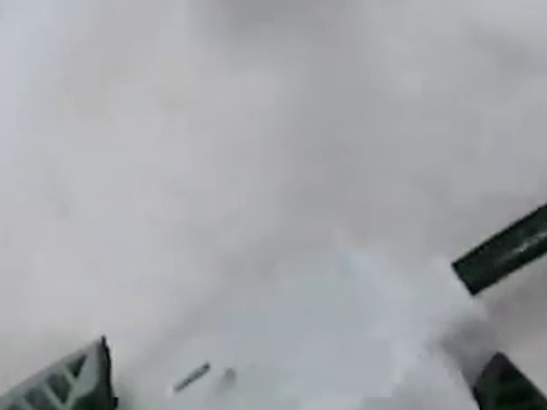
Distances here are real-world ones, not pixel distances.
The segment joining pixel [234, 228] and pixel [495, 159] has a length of 1.3 inches.
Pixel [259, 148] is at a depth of 4.2 inches.
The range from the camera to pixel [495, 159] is 4.2 inches.
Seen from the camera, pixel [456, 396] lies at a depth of 4.1 inches.
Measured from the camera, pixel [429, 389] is 3.9 inches away.
